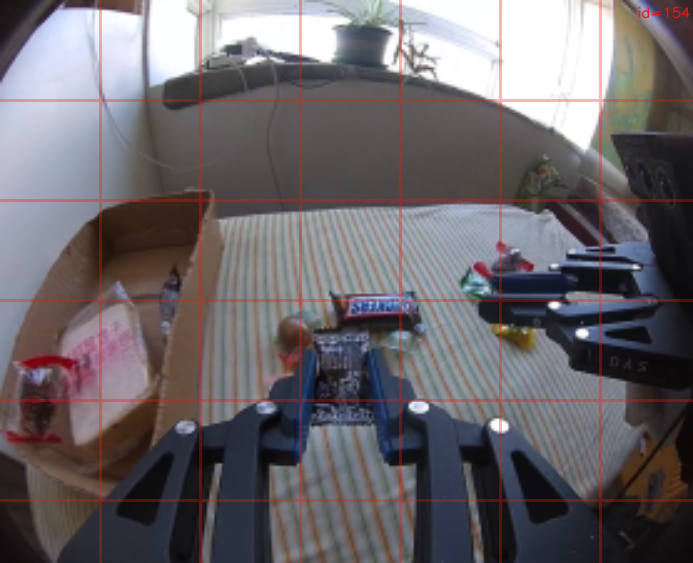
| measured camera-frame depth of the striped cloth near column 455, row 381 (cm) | 18 |
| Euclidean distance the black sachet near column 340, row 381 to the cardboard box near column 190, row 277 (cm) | 11 |
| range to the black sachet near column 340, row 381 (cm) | 11 |
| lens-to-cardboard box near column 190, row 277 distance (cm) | 15 |
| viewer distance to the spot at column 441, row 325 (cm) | 22 |
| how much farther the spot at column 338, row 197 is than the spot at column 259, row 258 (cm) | 42 |
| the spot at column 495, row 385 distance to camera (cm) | 18 |
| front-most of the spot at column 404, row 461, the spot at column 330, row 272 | spot at column 404, row 461 |
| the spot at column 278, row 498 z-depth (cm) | 11 |
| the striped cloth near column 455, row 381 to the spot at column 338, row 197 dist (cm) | 59 |
